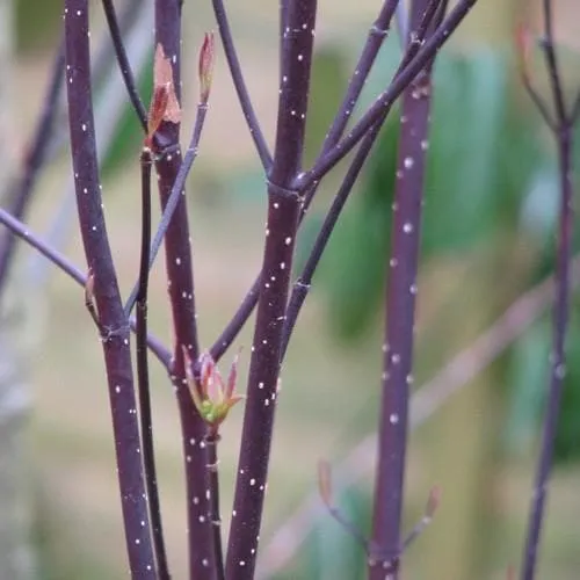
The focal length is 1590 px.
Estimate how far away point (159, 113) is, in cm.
40.6
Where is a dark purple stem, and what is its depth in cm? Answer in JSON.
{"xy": [556, 359], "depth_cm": 60.2}
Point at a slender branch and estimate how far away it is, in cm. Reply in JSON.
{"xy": [326, 236], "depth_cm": 45.1}
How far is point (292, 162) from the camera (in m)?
0.425
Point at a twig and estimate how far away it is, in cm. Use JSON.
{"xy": [143, 371], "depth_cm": 43.6}
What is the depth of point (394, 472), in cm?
57.9
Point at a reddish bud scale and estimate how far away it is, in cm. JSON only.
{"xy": [161, 96], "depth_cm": 40.4}
